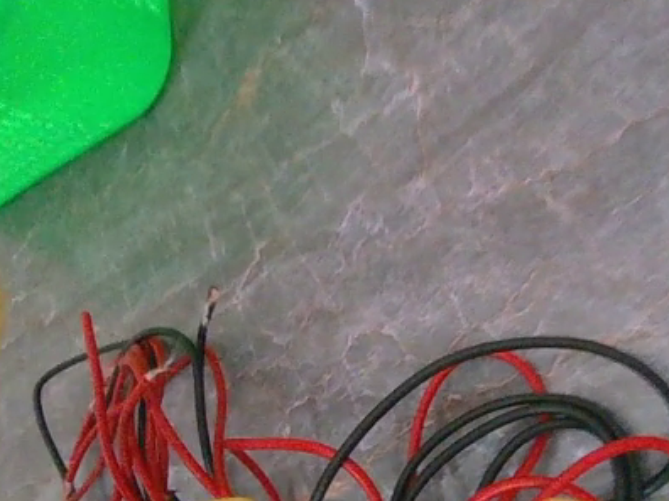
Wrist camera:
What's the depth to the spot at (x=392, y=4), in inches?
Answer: 9.8 inches
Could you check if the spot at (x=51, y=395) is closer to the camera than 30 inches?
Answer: yep
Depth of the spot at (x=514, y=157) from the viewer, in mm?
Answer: 208 millimetres
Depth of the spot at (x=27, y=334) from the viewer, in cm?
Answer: 35.7 centimetres
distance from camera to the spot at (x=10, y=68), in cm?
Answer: 24.8 centimetres
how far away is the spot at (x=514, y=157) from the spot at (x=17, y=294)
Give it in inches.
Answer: 11.2 inches
